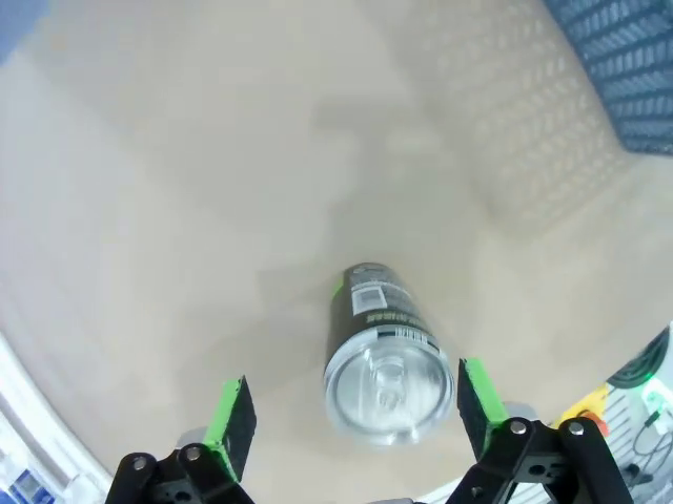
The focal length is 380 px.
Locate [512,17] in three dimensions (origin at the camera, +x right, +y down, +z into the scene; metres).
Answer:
(0.130, -0.195, 0.227)

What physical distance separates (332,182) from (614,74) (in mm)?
231

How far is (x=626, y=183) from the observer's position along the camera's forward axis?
260 millimetres

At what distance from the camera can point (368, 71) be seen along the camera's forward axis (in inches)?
9.44

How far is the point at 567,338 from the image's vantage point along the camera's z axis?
29.3cm

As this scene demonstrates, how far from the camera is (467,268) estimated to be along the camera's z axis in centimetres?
27.6

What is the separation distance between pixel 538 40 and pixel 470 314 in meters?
0.23

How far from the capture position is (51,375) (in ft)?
0.98

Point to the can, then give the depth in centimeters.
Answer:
(384, 352), 15.3 centimeters

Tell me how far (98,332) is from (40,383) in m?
0.12

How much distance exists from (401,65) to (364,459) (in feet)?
1.07

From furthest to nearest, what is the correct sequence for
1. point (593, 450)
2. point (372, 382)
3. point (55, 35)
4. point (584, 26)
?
point (55, 35)
point (584, 26)
point (372, 382)
point (593, 450)

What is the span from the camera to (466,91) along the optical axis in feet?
0.80

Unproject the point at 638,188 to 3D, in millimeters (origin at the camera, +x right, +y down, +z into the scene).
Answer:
(262, -73, 261)

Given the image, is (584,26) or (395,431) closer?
(395,431)

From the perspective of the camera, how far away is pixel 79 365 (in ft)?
0.97

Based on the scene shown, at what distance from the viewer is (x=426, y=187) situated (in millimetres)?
261

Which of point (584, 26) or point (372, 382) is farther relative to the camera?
point (584, 26)
